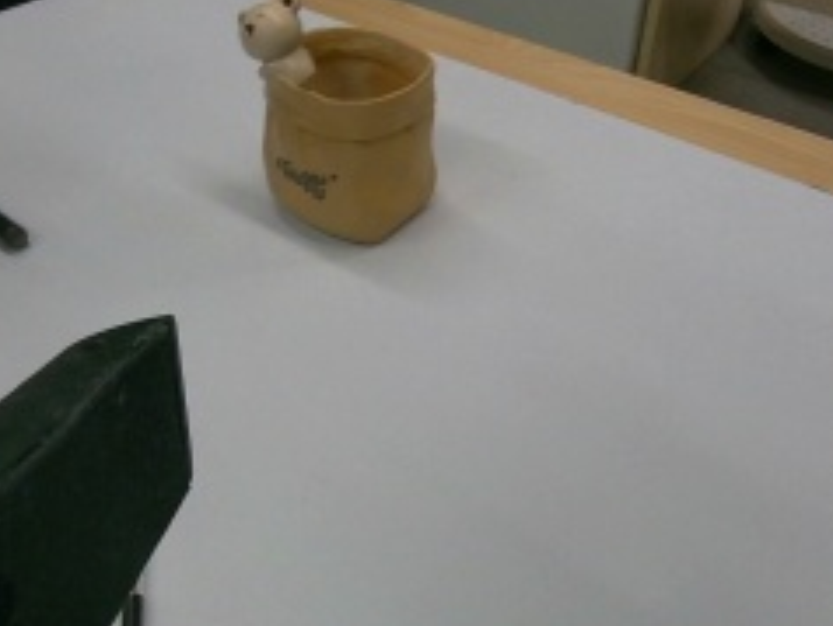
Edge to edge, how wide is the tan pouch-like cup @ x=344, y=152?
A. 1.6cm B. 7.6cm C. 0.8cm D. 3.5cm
B
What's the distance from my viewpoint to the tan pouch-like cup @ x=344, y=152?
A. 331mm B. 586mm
A
